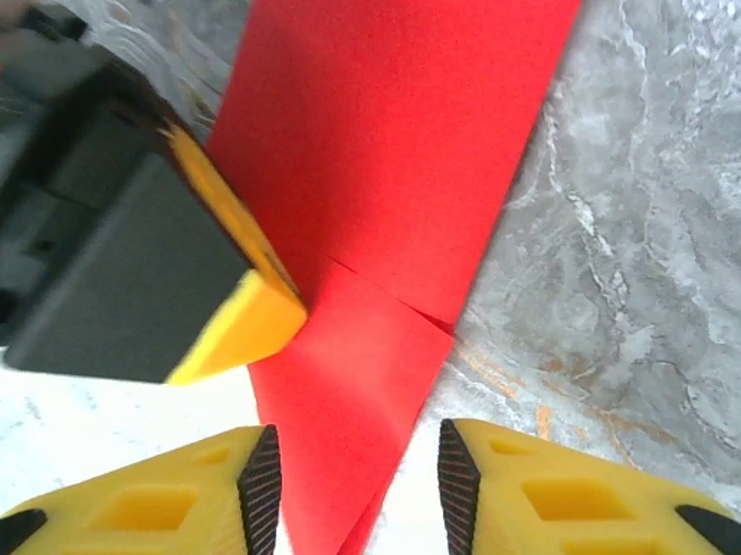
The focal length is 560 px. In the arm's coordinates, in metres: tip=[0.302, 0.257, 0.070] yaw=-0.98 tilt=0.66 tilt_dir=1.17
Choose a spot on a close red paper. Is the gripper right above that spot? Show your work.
Close red paper: pixel (406, 33)
Where the gripper would land: (445, 389)
Gap right in the image ≈ -0.007 m
Gap up in the image ≈ 0.097 m
Image right, in the arm's axes = (cos(yaw), sin(yaw)) = (cos(-0.98), sin(-0.98)) = (0.557, -0.830)
Image up, in the arm's axes = (-sin(yaw), cos(yaw)) = (0.830, 0.557)
Move = gap right · image right + gap up · image up = -0.007 · (0.557, -0.830) + 0.097 · (0.830, 0.557) = (0.077, 0.060) m
Goal = tip + move = (0.302, 0.257) + (0.077, 0.060) = (0.379, 0.317) m
Length of the move = √(0.077² + 0.060²) = 0.098 m
Lined up (within 0.02 m)? 0.098 ≥ 0.02, so no
